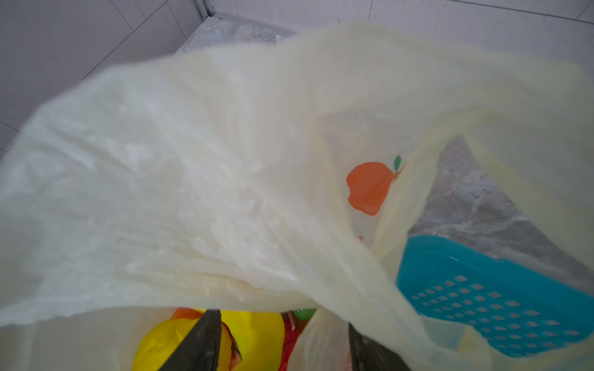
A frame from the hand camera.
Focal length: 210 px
how far from the teal basket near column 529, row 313 are the gripper tips right now
Give it in metres. A rough figure will do. Digits only.
=> 0.17
